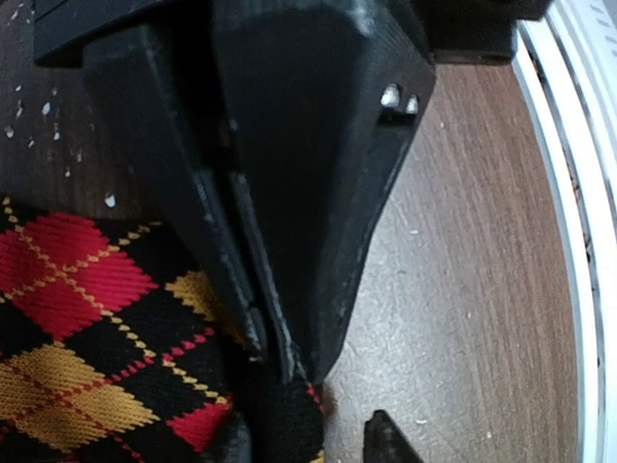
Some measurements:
[INFO] the point at x=487, y=298 depth: 4.9 inches
[INFO] the point at x=120, y=249 depth value: 3.6 inches
[INFO] measured depth of the point at x=294, y=307: 2.6 inches
[INFO] the point at x=500, y=120 depth: 5.4 inches
[INFO] distance from camera to the point at x=551, y=321: 5.1 inches
[INFO] line length the point at x=120, y=249 to the point at x=294, y=307: 2.2 inches
[INFO] the point at x=118, y=288 vs the point at x=505, y=82 closest: the point at x=118, y=288
[INFO] line length the point at x=118, y=288 to the point at x=505, y=82: 6.5 inches
